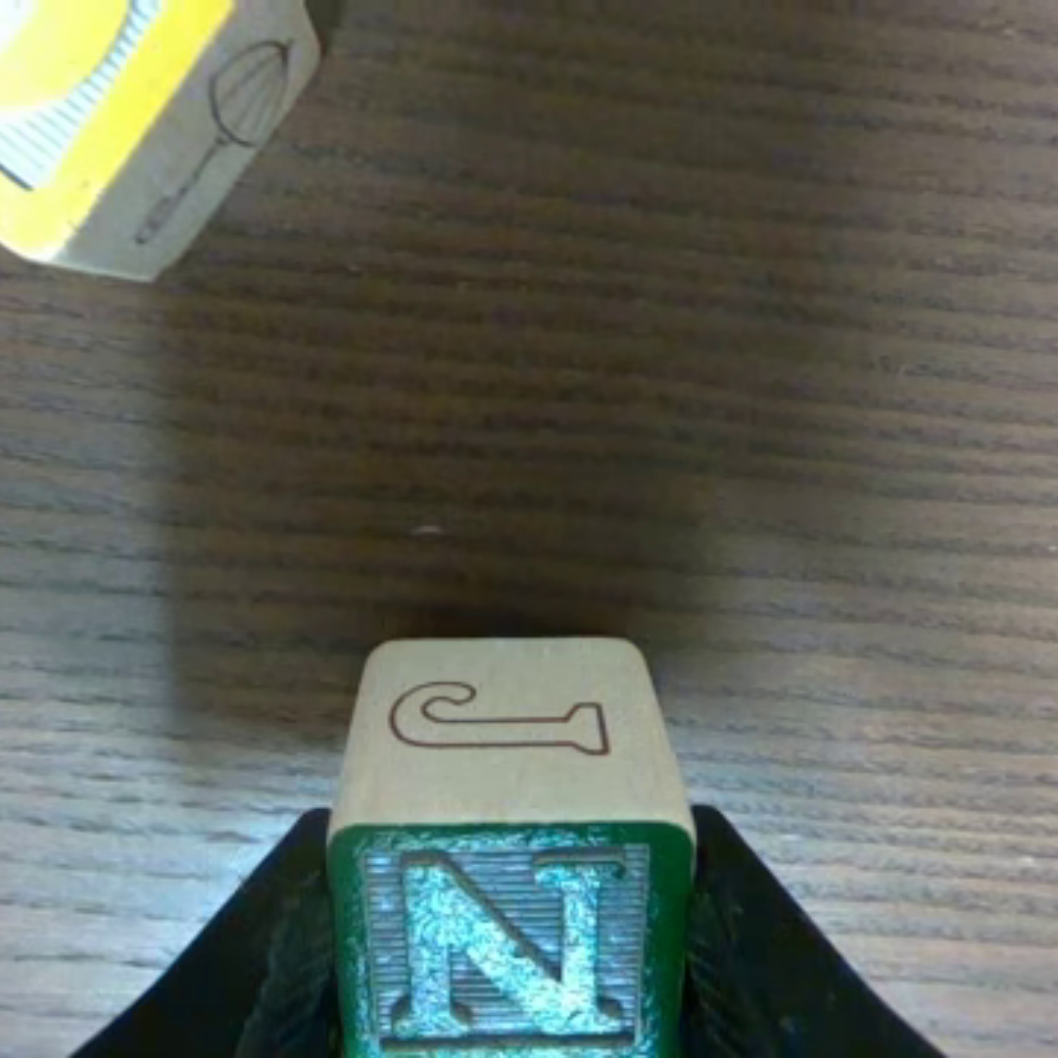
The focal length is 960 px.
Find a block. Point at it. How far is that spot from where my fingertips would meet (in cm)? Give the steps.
Where the fingertips would meet: pixel (482, 867), depth: about 9.5 cm
Block: pixel (506, 824), depth: about 7.5 cm
Ahead = object depth - fingertip depth = 7.5 - 9.5 = -2.0 cm
Right of the fingertips: about 0.2 cm
Down from the fingertips: about -1.1 cm
Distance = sqrt(ahead^2 + right^2 + down^2) = sqrt((-2.0)^2 + 0.2^2 + (-1.1)^2) = 2.3 cm
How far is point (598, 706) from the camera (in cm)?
8.9
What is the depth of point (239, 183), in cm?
9.7
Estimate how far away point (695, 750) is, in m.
0.113
